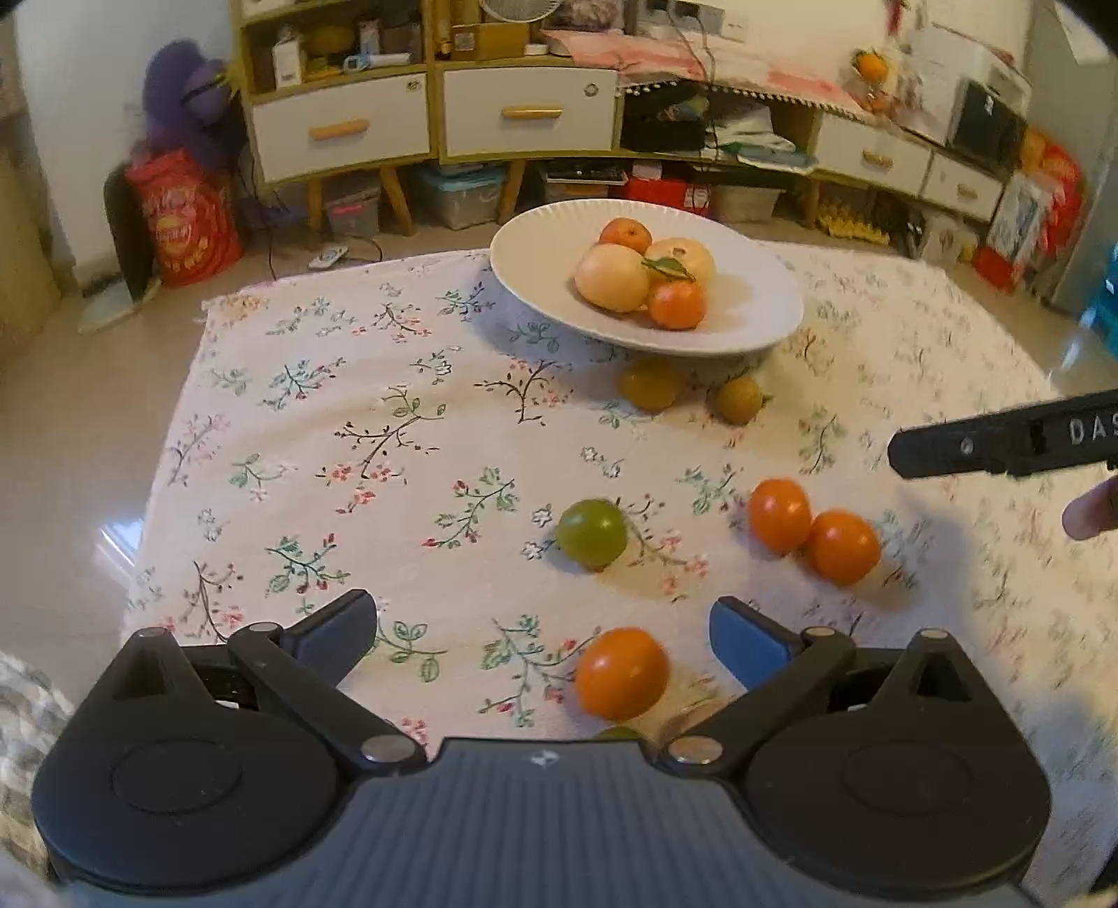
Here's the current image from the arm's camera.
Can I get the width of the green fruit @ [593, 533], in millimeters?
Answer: Around 30 mm, I'd say.
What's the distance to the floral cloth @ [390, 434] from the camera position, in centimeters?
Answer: The depth is 26.3 cm.
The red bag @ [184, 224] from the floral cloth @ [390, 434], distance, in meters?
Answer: My estimate is 1.112 m.
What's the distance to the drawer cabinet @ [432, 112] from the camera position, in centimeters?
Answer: About 84.0 cm from the camera.
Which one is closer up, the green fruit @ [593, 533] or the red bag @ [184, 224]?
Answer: That would be the green fruit.
